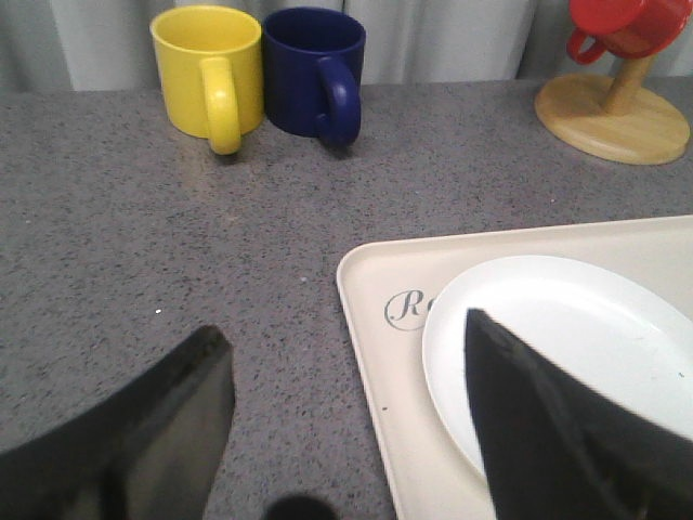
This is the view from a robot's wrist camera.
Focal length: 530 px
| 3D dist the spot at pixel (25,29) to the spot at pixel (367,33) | 315 mm |
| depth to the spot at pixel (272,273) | 365 mm |
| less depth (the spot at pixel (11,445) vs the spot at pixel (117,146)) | the spot at pixel (11,445) |
